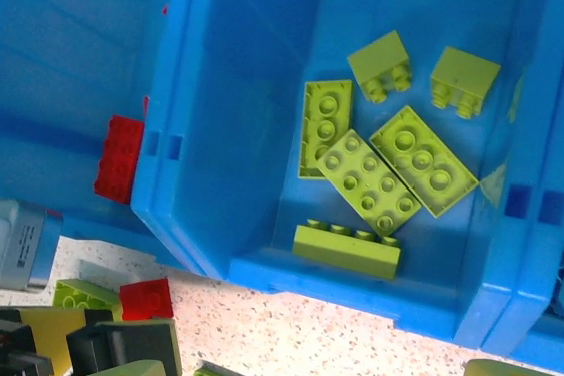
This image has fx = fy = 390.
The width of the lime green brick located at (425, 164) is 3 cm.
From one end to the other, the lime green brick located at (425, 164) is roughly 6 cm.
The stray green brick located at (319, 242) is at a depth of 24 cm.
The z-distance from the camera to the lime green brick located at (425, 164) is 24 cm.
